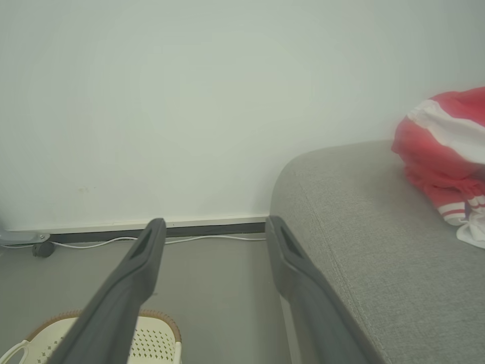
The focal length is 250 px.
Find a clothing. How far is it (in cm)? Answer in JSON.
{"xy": [470, 131], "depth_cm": 20.6}
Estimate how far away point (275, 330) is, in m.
0.563
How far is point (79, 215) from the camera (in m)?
0.856
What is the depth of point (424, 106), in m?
0.252
